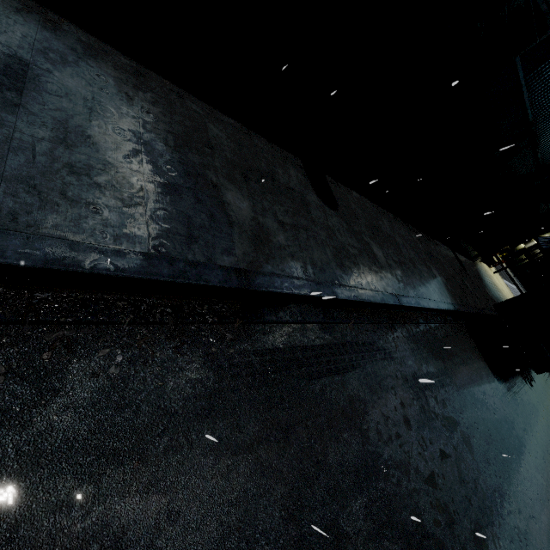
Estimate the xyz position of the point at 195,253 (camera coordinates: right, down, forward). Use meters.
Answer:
(-1.02, -0.28, 3.54)

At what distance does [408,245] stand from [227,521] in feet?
34.7

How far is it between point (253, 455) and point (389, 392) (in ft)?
11.1

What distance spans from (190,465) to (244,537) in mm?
838

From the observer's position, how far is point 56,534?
187 cm

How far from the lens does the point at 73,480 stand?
2.04 m

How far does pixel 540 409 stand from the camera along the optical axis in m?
12.6

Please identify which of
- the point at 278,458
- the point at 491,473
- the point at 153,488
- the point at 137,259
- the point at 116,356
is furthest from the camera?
the point at 491,473

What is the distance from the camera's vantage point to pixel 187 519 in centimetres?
236

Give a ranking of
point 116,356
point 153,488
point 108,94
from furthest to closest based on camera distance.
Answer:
1. point 108,94
2. point 116,356
3. point 153,488

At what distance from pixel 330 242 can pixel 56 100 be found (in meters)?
5.10

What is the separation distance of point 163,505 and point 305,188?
6.42 metres

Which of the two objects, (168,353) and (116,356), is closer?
(116,356)

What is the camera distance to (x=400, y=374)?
5.94 meters

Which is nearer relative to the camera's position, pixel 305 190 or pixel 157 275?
pixel 157 275

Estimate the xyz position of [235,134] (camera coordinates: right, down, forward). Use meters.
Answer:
(-0.86, -3.02, 5.91)

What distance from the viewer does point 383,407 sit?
4945 mm

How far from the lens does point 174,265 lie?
3199 mm

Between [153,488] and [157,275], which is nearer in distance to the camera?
[153,488]

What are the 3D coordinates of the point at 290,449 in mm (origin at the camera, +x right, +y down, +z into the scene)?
(181, 2110, 3318)

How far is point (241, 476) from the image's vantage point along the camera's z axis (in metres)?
2.81

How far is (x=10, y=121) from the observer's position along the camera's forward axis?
9.25 ft

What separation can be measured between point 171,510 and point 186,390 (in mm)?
957
